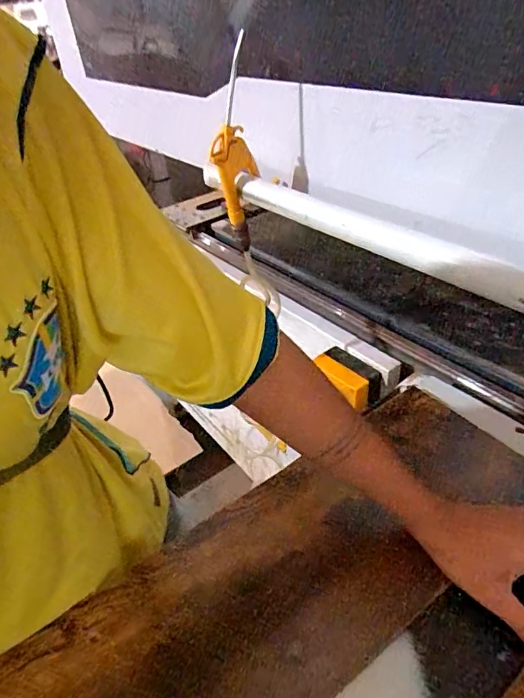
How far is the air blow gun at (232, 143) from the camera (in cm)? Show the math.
Edge pixels: (241, 29), (247, 251)
Physical span ≈ 29.5 cm
Apparent span = √((247 − 241)² + (251 − 29)²) = 222 px
Focal length ≈ 460 px
Depth = focal length × physical span / apparent span = 460 × 29.5 / 222 = 61.1 cm
